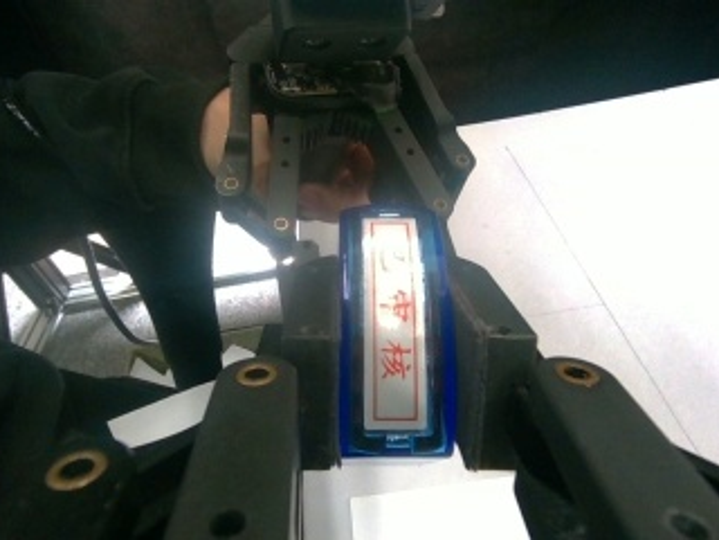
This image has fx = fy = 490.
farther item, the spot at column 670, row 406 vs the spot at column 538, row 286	spot at column 538, row 286
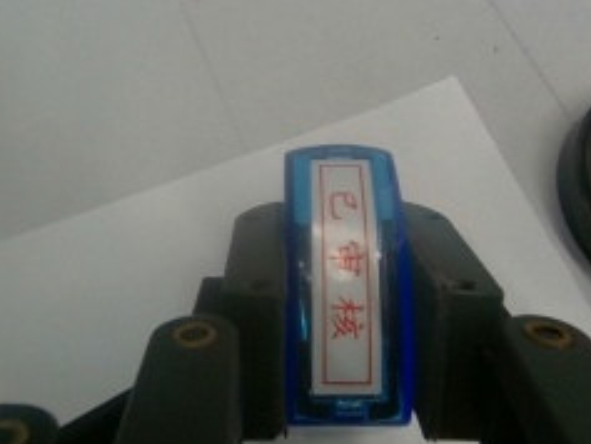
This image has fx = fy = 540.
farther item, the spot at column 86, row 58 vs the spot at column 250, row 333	spot at column 86, row 58
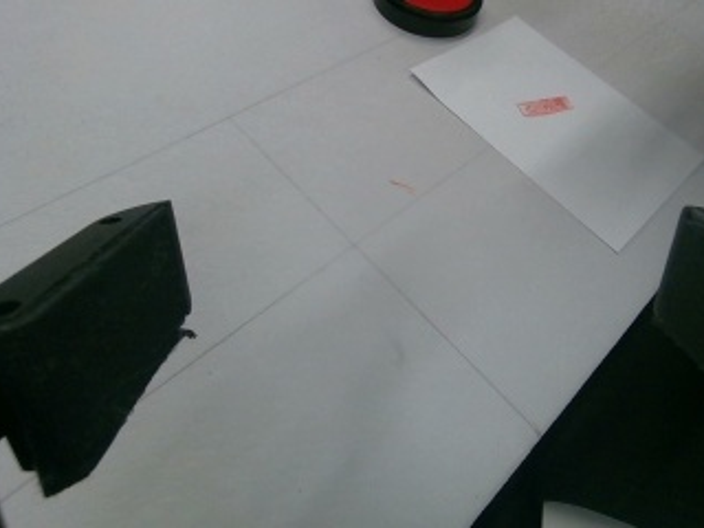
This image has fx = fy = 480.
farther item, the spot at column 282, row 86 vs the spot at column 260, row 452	spot at column 282, row 86
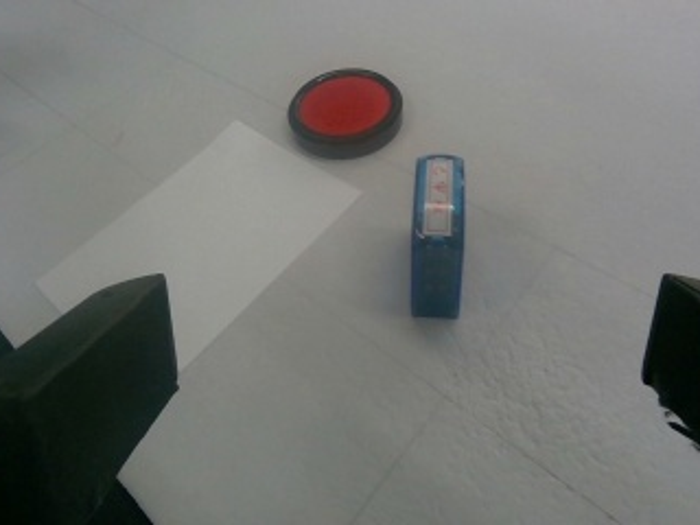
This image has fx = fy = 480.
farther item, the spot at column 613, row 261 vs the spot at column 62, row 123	spot at column 62, row 123
